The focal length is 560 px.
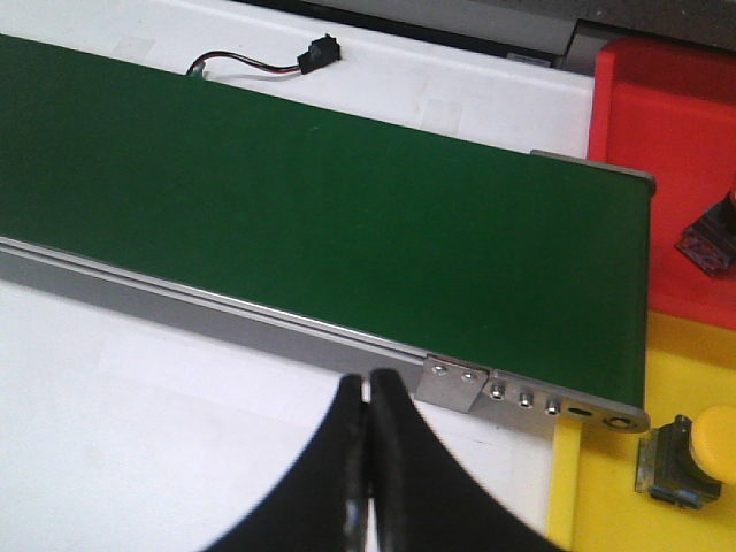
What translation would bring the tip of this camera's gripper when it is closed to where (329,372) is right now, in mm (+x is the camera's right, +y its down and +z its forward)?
(-25, 38, 243)

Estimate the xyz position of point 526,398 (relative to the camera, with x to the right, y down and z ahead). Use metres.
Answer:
(0.083, 0.069, 0.290)

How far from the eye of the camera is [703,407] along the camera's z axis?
35.1 centimetres

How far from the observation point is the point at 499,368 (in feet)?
0.95

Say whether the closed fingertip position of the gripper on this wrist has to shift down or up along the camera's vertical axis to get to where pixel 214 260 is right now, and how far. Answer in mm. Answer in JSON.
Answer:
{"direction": "up", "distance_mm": 33}

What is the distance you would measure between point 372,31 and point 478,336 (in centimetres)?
34.1

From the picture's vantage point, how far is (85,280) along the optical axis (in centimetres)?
37.9

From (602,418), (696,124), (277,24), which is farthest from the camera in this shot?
(277,24)

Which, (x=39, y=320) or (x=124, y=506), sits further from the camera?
(x=39, y=320)

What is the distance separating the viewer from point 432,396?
0.34 meters

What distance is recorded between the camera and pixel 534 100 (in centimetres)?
48.1

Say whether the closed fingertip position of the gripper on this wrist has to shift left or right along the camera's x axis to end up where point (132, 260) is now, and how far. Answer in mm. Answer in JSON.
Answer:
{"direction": "left", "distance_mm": 131}

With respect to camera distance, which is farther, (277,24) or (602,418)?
(277,24)

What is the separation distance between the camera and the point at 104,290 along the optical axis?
1.247 feet

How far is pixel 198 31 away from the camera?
518mm

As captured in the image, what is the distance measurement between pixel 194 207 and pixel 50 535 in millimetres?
194

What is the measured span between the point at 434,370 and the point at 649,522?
151 mm

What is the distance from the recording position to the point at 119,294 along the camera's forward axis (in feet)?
1.25

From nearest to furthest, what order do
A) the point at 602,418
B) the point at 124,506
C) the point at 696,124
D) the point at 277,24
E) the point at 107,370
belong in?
1. the point at 602,418
2. the point at 124,506
3. the point at 107,370
4. the point at 696,124
5. the point at 277,24

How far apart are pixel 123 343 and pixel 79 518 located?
103 millimetres

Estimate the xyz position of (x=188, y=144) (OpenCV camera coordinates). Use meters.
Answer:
(-0.111, -0.075, 0.360)

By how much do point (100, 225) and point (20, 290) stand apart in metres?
0.10

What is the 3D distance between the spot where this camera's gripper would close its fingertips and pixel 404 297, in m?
0.20

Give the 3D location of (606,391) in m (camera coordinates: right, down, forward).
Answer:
(0.121, 0.064, 0.285)

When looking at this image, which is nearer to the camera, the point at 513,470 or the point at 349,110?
the point at 513,470

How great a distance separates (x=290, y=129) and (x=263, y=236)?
0.08 m

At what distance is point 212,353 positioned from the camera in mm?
363
